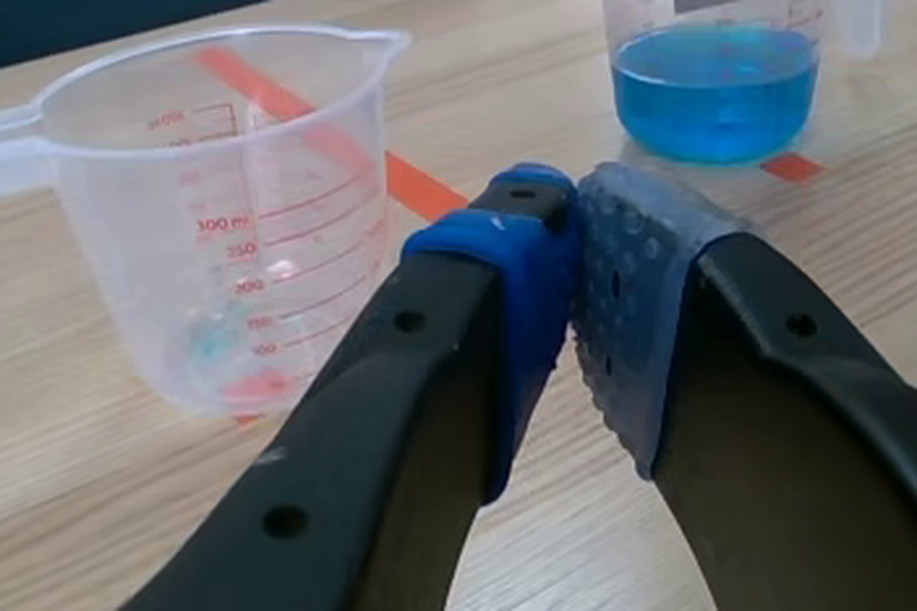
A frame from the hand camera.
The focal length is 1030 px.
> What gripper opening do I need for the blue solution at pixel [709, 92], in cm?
7.3 centimetres.
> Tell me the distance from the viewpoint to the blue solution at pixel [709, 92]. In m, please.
0.372 metres.
